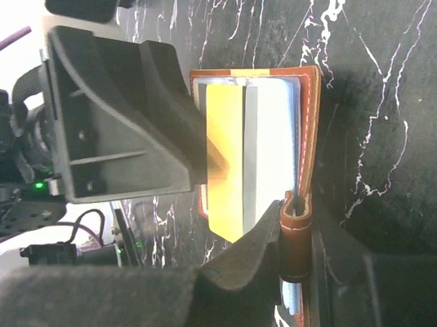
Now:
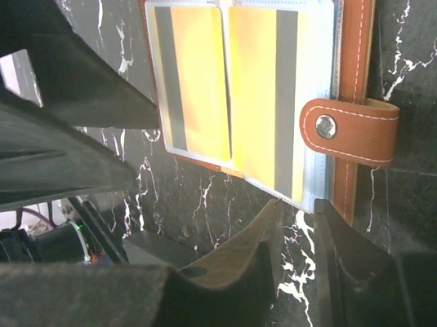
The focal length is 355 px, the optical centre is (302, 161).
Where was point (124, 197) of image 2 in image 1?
[154, 235]
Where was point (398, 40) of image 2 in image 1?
[359, 163]
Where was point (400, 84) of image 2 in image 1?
[359, 205]
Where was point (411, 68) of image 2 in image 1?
[368, 193]
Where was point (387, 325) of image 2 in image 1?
on the gripper
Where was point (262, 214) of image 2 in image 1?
on the gripper
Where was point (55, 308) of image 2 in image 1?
on the gripper
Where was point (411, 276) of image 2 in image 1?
on the gripper
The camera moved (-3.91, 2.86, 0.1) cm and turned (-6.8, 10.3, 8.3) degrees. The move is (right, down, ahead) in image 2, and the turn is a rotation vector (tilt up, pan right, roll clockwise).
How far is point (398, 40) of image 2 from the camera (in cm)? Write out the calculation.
Same point in image 1: (359, 163)
Lens distortion: small
With the camera's turn undone = (359, 163) rotated by (6.8, -10.3, -8.3) degrees = (292, 117)
Disparity in x = 292 - 398 = -106 px
Pixels from centre = 292 - 302 = -10 px
Depth = (focal length × move right - pixels from centre × move ahead) / disparity = (355 × (-3.91) - (-10) × 0.1) / (-106) = (-1388.05 - (-1)) / (-106) = -1387.05 / (-106) = 13.1 cm
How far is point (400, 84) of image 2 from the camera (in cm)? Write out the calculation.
Same point in image 1: (359, 205)
Lens distortion: small
With the camera's turn undone = (359, 205) rotated by (6.8, -10.3, -8.3) degrees = (297, 158)
Disparity in x = 297 - 400 = -103 px
Pixels from centre = 297 - 302 = -5 px
Depth = (focal length × move right - pixels from centre × move ahead) / disparity = (355 × (-3.91) - (-5) × 0.1) / (-103) = (-1388.05 - (-0.5)) / (-103) = -1387.55 / (-103) = 13.5 cm
